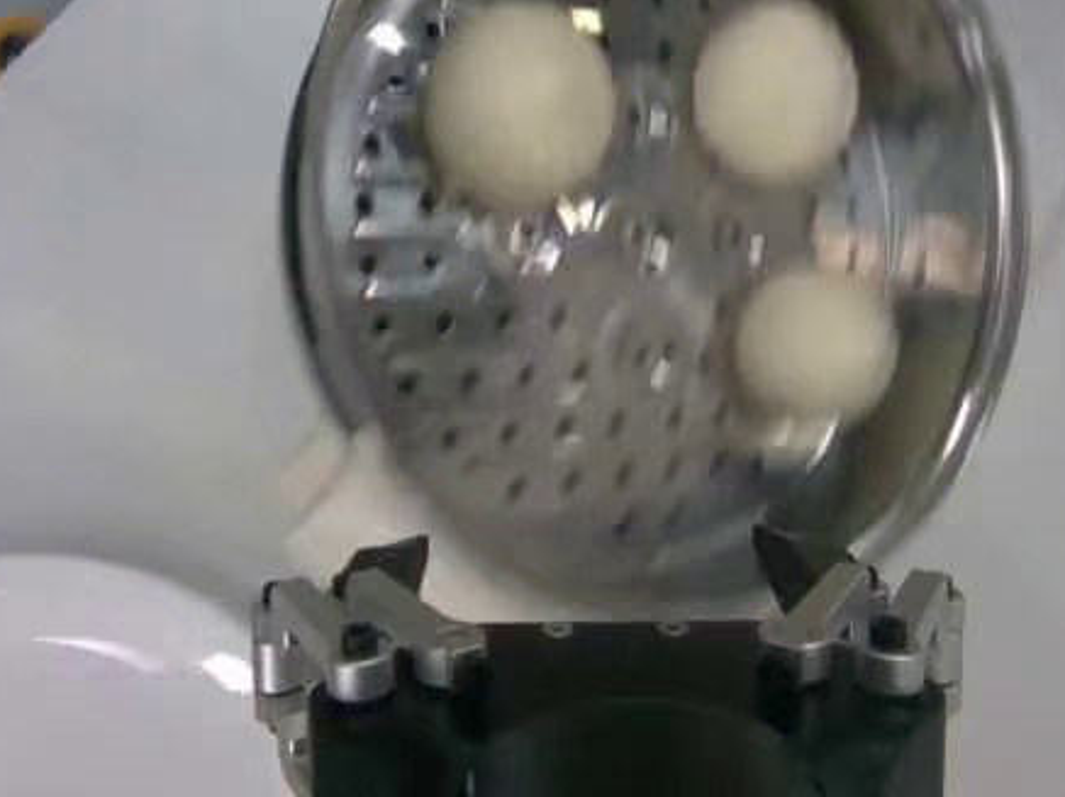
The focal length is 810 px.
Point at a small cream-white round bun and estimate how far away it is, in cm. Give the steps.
Position in the image: (517, 93)
Edges: (441, 172), (593, 42)
Size in pixels = √((593 − 441)² + (172 − 42)²) = 200 px
True size ≈ 7.4 cm
Distance = focal length × true size / size in pixels = 810 × 7.4 / 200 = 30.0 cm
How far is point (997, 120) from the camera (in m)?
0.34
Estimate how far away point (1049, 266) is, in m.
0.63
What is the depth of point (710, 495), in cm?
35.7
